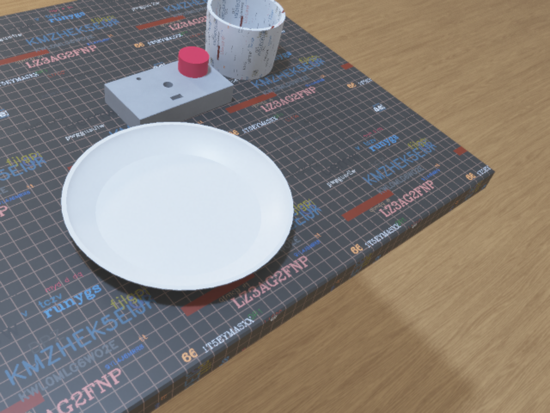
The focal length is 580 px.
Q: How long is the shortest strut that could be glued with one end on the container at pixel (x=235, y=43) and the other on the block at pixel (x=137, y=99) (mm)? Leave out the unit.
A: 19
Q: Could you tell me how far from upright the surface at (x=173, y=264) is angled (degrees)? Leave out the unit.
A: 90
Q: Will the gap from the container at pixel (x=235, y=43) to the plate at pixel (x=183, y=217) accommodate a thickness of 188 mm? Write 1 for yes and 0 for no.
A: 0
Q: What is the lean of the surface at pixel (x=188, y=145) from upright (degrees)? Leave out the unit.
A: 58
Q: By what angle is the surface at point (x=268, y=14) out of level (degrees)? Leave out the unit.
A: 88
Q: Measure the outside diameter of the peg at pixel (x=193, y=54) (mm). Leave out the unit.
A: 33
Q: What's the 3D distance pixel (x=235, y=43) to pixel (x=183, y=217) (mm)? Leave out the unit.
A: 235
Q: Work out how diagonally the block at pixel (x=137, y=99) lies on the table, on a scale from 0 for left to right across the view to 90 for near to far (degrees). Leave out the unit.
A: 42
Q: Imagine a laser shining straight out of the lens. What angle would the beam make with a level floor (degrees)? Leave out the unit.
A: 46
